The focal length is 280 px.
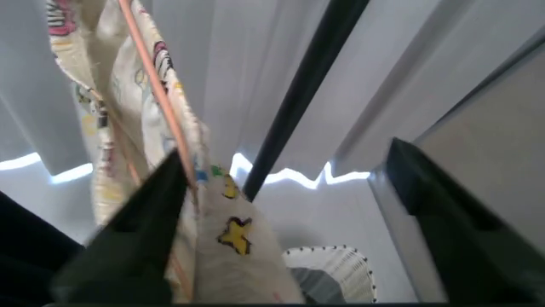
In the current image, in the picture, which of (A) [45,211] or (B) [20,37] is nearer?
(B) [20,37]

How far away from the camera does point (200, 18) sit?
642 mm

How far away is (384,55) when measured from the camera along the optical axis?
78.5 cm

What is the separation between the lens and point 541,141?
2.862 feet

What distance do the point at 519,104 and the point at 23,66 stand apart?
1.515m

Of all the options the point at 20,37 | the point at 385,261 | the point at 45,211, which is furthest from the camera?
the point at 385,261

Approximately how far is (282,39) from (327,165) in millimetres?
730

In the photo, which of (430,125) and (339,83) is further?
(430,125)

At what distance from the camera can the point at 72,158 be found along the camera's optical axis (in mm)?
1022

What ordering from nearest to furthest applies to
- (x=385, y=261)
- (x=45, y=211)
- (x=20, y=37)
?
(x=20, y=37) < (x=45, y=211) < (x=385, y=261)

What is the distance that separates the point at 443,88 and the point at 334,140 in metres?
0.428

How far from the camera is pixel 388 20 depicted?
68.4 cm

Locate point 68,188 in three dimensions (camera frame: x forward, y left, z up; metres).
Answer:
(1.011, 0.758, -0.132)

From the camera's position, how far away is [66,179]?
1.020m

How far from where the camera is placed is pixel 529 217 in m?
0.895

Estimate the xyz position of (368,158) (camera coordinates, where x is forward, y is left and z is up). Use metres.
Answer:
(1.324, -0.468, -0.026)

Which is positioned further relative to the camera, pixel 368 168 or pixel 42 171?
pixel 368 168

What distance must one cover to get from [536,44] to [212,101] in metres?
1.065

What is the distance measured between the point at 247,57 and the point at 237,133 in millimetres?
340

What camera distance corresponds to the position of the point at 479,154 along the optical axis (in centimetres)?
103.2

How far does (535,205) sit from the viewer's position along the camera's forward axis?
34.63 inches

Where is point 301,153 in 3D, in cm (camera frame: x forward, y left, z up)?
(117.9, -13.1, -0.1)

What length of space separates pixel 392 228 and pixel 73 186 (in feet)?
4.700
